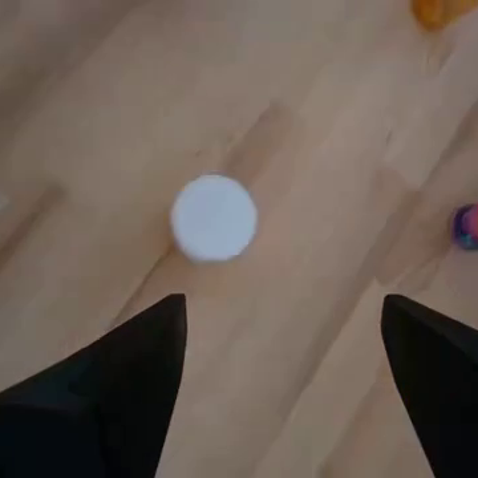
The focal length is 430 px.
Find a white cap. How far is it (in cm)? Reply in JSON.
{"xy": [214, 210], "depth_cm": 22.4}
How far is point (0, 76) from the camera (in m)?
0.256
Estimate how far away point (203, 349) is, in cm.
29.0
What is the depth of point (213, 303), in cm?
29.2
